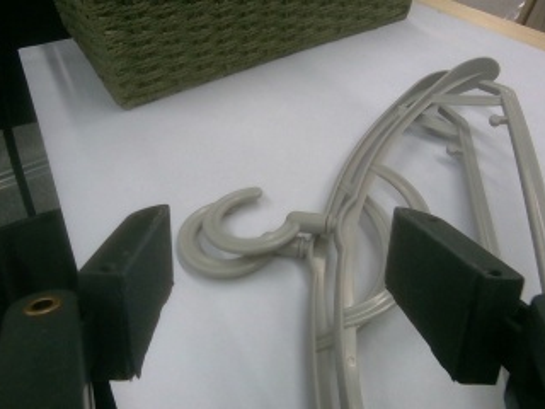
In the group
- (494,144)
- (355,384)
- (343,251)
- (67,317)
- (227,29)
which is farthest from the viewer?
(227,29)

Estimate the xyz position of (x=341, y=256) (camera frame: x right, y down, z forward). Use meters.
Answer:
(0.037, 0.029, 0.207)

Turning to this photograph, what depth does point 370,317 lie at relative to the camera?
0.194m

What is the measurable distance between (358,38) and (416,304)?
41.9 cm

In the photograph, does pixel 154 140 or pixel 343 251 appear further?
pixel 154 140

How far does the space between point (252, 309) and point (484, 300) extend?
15.0cm

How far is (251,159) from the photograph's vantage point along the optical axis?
294 mm

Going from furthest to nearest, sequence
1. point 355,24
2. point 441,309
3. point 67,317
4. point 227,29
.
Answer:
point 355,24, point 227,29, point 441,309, point 67,317

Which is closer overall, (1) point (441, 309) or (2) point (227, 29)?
(1) point (441, 309)

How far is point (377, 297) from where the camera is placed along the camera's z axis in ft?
0.656

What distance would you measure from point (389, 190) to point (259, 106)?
0.476 ft

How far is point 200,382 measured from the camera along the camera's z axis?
18.0 cm

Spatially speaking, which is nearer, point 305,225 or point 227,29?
point 305,225

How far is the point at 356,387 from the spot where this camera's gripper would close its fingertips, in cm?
10.5

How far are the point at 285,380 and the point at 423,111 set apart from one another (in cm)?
23.2

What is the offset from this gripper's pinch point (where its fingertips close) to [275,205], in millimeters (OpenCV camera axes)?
(1, -6, 148)

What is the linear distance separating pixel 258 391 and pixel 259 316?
39 mm

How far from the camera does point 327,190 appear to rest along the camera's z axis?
0.894 feet

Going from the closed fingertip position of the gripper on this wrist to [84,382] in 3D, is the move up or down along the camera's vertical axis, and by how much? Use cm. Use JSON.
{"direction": "down", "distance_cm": 1.8}

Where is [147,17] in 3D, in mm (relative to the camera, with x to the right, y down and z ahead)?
(-106, -158, 306)

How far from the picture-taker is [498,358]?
7.5cm

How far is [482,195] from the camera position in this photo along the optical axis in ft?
0.844

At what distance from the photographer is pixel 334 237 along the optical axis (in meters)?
0.222

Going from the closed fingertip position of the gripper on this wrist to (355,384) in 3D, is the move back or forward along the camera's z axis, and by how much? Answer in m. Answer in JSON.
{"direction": "forward", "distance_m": 0.061}

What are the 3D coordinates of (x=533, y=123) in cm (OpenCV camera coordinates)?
(21.9, -6.8, 32.5)

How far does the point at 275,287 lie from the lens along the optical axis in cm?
21.7
